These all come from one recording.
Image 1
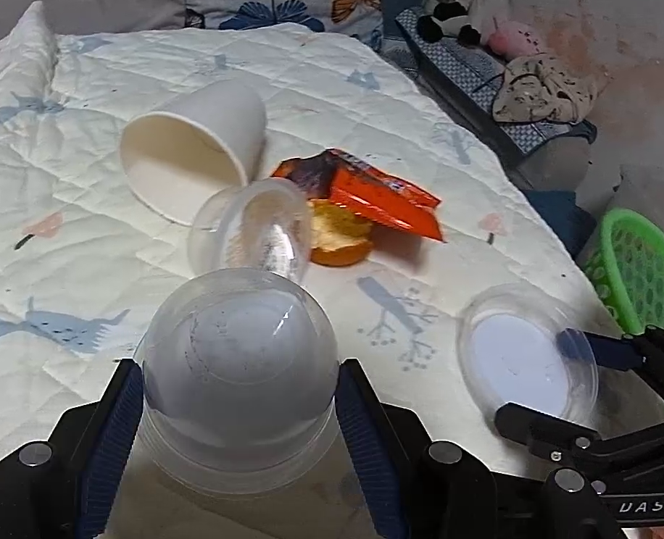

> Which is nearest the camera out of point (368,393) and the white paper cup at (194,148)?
The closer one is point (368,393).
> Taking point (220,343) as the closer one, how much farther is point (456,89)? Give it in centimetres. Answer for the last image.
The gap is 104.2 centimetres.
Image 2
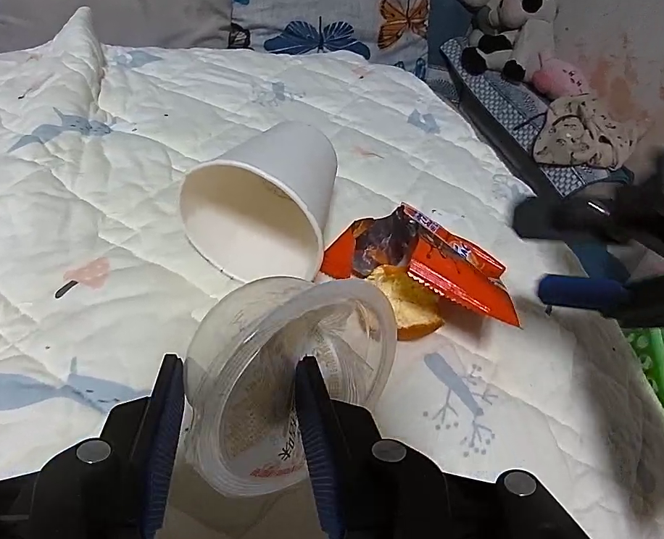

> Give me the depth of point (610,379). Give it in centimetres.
It's about 26.6 centimetres away.
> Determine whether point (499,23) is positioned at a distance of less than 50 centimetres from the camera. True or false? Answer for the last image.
false
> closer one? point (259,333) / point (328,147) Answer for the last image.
Point (259,333) is the nearer one.
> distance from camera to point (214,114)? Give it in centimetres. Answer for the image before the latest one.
Estimated at 21.5 centimetres.
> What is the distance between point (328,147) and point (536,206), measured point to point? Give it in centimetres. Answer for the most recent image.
I get 12.7 centimetres.
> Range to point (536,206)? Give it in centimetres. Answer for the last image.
The depth is 16.6 centimetres.
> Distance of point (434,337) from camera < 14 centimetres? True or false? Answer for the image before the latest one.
false
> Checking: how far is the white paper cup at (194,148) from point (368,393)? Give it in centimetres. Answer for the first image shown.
approx 16.5 centimetres
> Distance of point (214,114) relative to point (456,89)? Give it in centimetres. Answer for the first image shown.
111.5 centimetres or so.
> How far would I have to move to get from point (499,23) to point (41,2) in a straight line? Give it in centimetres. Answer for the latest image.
The distance is about 123.2 centimetres.
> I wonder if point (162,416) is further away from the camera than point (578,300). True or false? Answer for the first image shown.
false
